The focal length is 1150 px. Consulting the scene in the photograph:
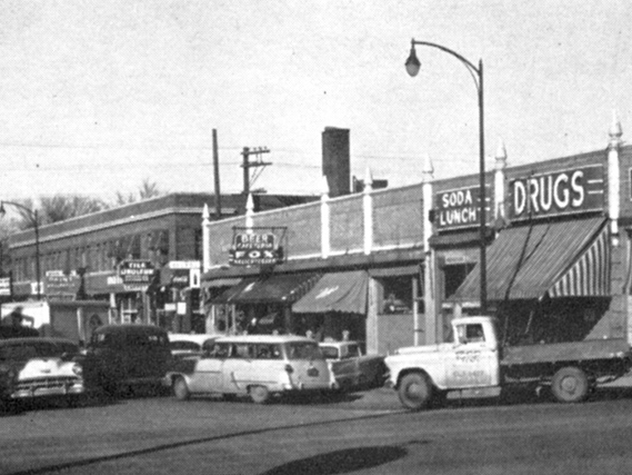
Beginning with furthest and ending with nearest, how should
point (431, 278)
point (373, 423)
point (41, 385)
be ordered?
1. point (431, 278)
2. point (41, 385)
3. point (373, 423)

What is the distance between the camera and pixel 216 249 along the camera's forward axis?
51.1 m

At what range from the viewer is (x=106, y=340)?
95.8ft

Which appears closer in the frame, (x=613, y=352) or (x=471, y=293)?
(x=613, y=352)

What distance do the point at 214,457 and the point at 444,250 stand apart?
68.0 feet

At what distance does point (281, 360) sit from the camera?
25631mm

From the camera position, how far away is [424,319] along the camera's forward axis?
3625cm

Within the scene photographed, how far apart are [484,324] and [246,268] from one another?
24.3 metres

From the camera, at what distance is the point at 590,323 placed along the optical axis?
30.7m

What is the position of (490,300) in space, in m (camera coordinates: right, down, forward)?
(4.84, 1.76, 31.91)

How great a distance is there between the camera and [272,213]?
4598cm

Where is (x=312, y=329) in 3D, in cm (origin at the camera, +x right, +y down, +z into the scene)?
(-12, 342, 4260)

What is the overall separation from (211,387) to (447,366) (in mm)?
6120

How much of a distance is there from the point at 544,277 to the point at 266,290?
16.5 m

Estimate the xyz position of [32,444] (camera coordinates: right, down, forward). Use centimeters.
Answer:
(-434, 317, 1752)

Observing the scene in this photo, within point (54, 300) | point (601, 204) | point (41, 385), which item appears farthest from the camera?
point (54, 300)

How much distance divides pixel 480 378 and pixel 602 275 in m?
7.82

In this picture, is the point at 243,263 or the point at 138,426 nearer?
the point at 138,426

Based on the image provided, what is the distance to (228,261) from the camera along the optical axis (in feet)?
158

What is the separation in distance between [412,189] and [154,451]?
862 inches

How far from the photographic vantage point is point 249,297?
4459 centimetres

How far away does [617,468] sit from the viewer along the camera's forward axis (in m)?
12.7

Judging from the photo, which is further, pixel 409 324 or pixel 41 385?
pixel 409 324
